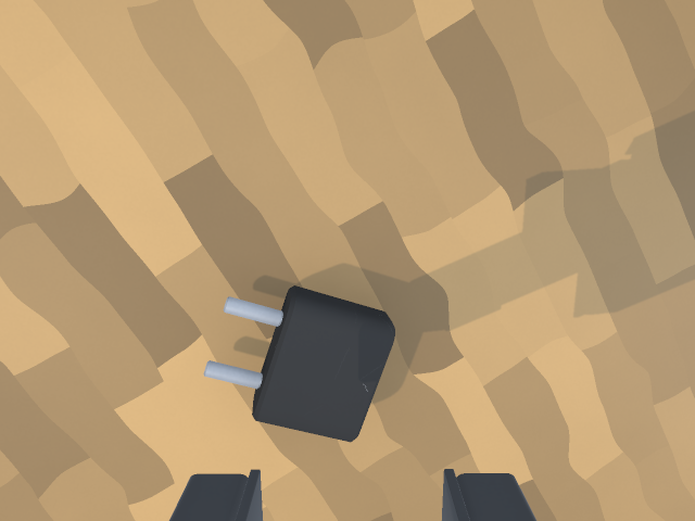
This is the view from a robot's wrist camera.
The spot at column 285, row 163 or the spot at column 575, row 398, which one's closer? The spot at column 285, row 163
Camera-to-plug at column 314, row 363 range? 0.126 metres
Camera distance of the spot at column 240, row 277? 0.136 metres
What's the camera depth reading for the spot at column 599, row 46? 0.136 metres
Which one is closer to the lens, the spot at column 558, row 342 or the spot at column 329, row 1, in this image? The spot at column 329, row 1
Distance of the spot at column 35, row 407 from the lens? 0.136 metres
